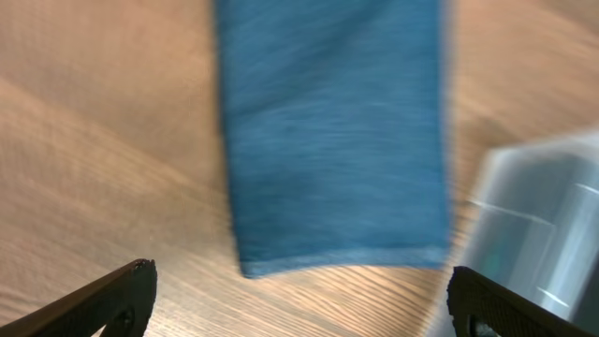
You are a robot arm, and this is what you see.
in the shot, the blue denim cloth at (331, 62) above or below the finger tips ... above
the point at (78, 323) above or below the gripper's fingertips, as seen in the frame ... below
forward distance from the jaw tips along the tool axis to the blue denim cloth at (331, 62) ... 205 mm
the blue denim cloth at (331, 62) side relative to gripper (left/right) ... right
